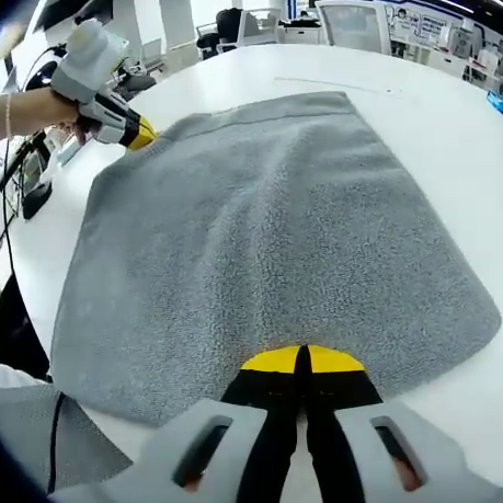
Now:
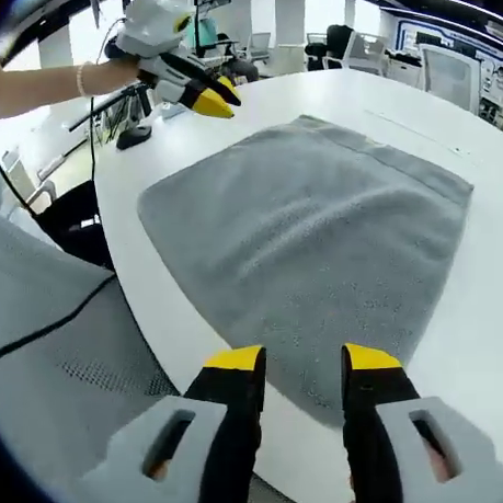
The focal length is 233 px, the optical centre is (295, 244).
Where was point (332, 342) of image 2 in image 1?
hidden
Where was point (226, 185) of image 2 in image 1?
[133, 222]
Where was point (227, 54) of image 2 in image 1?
[120, 73]
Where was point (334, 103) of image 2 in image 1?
[237, 81]
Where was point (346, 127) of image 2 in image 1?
[258, 100]
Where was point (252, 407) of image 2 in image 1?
on the gripper
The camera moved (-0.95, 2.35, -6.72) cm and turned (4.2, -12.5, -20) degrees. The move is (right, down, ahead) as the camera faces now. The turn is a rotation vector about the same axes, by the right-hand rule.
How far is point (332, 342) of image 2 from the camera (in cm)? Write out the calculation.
In image 1: hidden, so can't triangulate
Depth by eye ≈ 16.1 cm
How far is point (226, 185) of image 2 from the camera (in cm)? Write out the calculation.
In image 1: (133, 222)
Lens distortion: too large to triangulate
Depth by eye ≈ 27.2 cm
